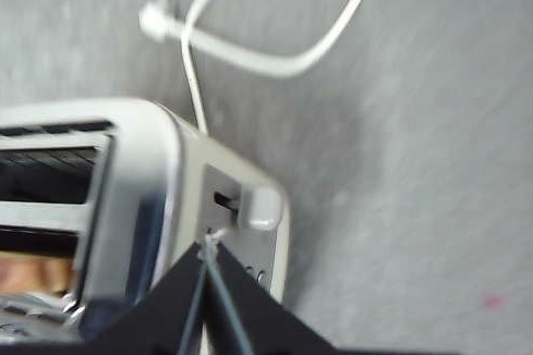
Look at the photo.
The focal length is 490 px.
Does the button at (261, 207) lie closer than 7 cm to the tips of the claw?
no
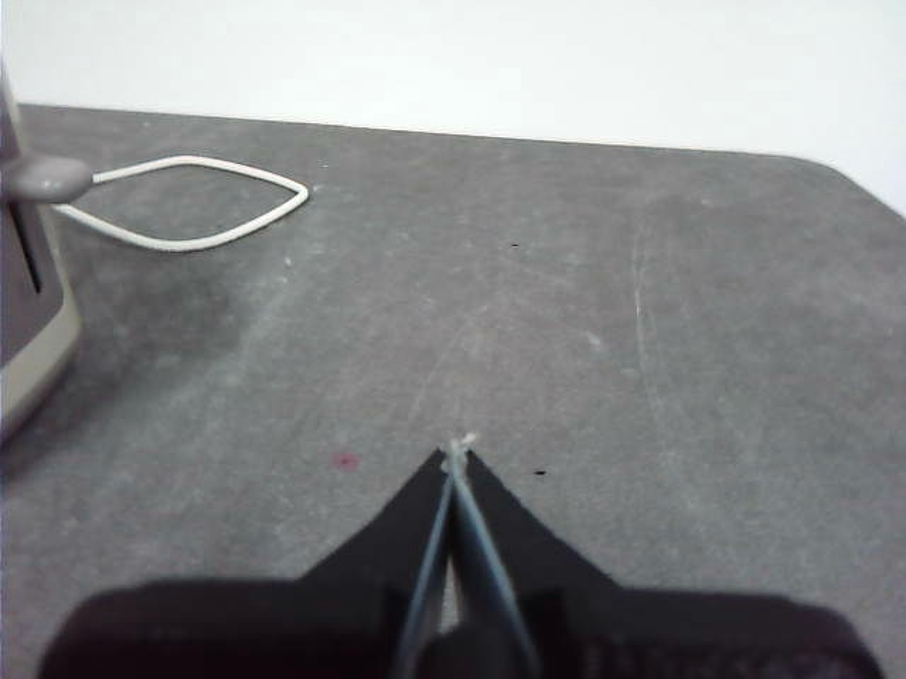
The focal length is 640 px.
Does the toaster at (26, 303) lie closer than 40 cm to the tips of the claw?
yes
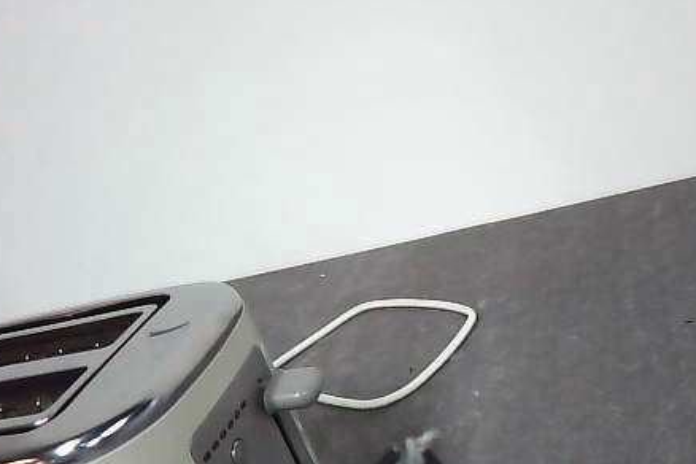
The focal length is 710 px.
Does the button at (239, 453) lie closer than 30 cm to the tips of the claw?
yes
